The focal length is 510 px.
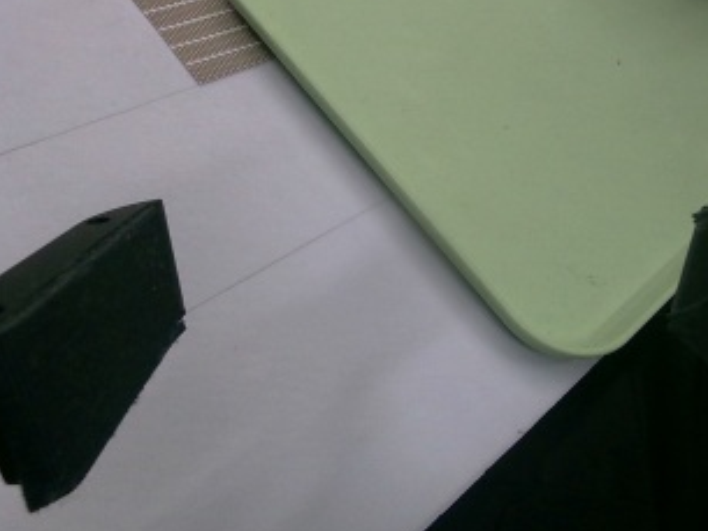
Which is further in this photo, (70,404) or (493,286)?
(493,286)

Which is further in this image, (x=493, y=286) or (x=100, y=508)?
(x=493, y=286)

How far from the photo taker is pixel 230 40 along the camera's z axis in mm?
246

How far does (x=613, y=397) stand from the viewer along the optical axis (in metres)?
0.193

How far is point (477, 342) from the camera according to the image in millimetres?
195

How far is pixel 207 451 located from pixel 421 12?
0.793 ft

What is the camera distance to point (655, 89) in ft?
0.916

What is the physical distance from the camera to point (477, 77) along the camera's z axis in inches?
10.17

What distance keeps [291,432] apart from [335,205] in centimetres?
9.3

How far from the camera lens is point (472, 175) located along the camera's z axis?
0.750 feet

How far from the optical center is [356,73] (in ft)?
0.806

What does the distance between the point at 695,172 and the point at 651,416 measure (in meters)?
0.141

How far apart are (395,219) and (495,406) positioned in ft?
0.283

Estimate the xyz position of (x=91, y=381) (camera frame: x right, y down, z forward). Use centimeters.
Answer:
(-3.6, 1.6, 7.1)

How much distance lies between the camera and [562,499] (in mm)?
173

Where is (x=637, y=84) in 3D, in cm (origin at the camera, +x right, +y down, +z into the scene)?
(16.4, -10.5, 27.9)

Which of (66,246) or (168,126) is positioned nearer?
(66,246)

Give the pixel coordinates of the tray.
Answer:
(548, 128)
